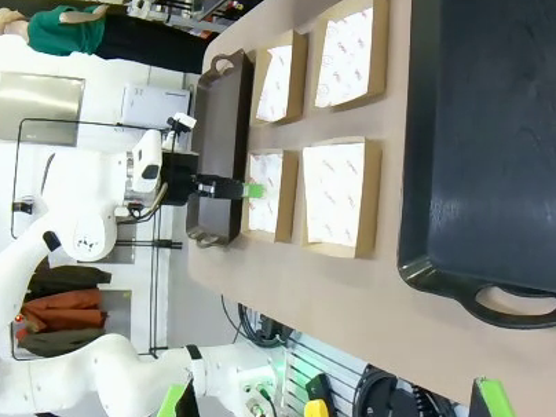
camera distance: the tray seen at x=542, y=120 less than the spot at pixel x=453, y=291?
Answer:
yes
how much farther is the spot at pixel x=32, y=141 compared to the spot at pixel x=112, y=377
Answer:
approx. 273.5 centimeters
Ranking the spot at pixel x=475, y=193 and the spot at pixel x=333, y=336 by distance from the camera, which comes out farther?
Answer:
the spot at pixel x=333, y=336
